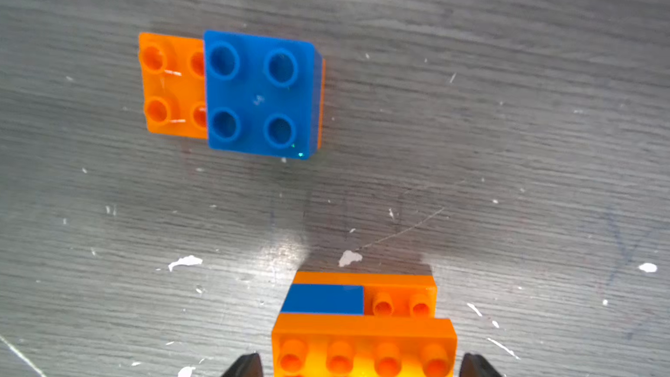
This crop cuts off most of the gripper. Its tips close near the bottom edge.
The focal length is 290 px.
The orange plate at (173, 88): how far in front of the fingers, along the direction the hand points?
4.5 centimetres
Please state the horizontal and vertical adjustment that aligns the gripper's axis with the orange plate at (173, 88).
left by 7.1 centimetres, up by 7.5 centimetres
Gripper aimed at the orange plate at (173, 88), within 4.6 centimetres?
no
